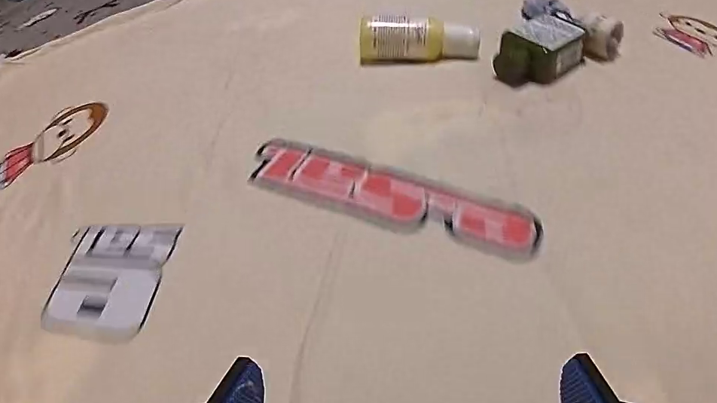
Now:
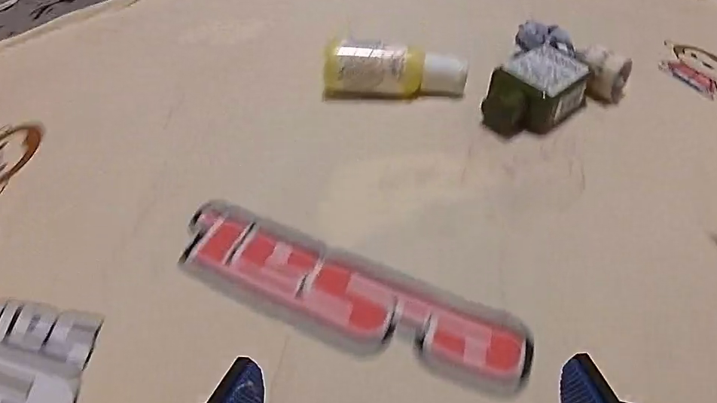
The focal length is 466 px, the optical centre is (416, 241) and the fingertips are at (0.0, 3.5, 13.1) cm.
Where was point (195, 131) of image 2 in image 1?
[251, 93]
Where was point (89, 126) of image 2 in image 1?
[149, 99]
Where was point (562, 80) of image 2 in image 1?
[560, 39]
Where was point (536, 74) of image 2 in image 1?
[538, 35]
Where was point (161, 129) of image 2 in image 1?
[220, 95]
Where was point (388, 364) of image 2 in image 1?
[424, 237]
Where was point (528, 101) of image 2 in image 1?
[531, 56]
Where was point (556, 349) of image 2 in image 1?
[561, 230]
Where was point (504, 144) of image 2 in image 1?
[513, 91]
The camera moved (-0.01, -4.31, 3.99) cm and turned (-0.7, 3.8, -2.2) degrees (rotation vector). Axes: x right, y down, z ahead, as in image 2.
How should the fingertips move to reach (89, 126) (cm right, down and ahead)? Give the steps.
Match in image 1: (149, 99)
Lens distortion: too large to triangulate
Estimated depth: about 23.4 cm
Right of the camera: about -20.7 cm
Down from the camera: about -7.2 cm
From the fingertips = (right, down, depth) - fingertips = (-20.7, -7.2, 23.4) - (0.0, 3.5, 13.1) = (-20.7, -10.7, 10.3) cm
Between the fingers? no
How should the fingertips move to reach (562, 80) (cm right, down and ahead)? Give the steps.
Match in image 1: (560, 39)
Lens distortion: too large to triangulate
Estimated depth: about 23.8 cm
Right of the camera: about 8.1 cm
Down from the camera: about -8.9 cm
From the fingertips = (right, down, depth) - fingertips = (8.1, -8.9, 23.8) - (0.0, 3.5, 13.1) = (8.1, -12.4, 10.7) cm
Between the fingers? no
